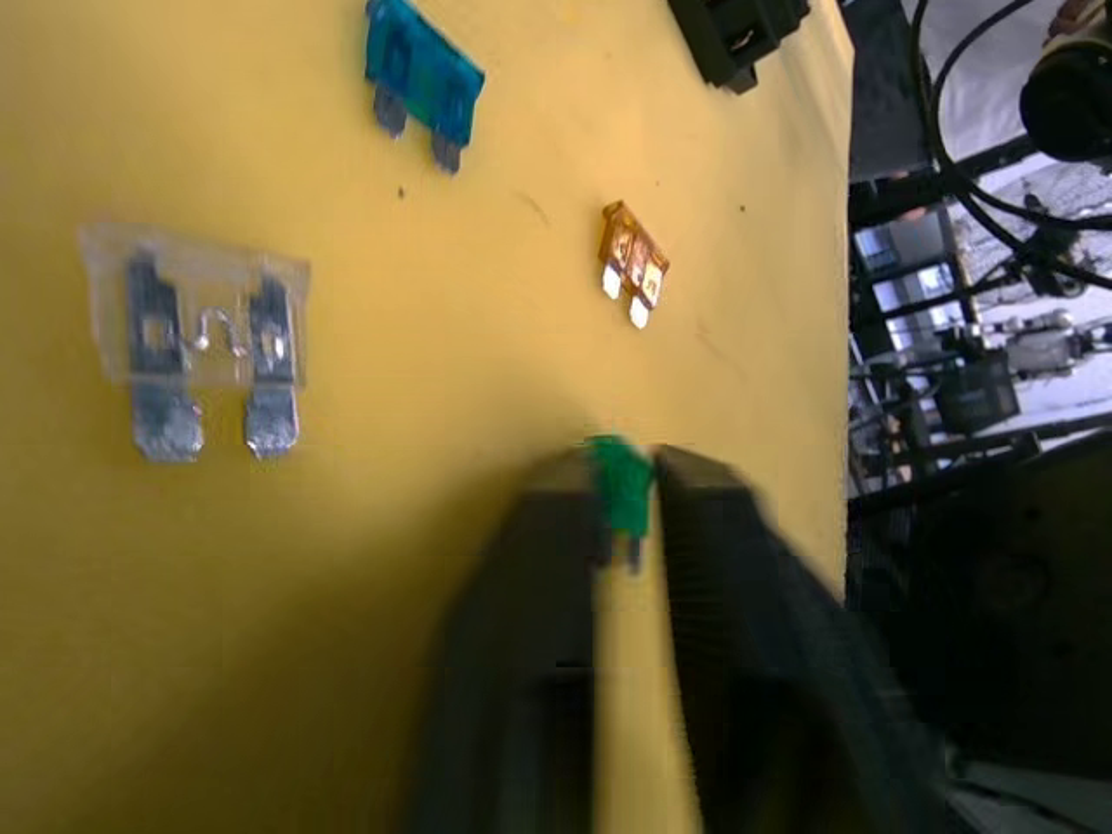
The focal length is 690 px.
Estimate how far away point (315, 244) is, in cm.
7.4
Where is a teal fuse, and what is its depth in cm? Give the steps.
Location: (423, 77)
Edges: (367, 39), (470, 134)
Size in pixels = √((470 − 367)² + (134 − 39)²) = 140 px
Actual size ≈ 1.8 cm
Distance = focal length × actual size ÷ size in pixels = 690 × 1.8 ÷ 140 = 8.9 cm
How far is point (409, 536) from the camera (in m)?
0.07
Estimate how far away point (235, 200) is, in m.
0.07
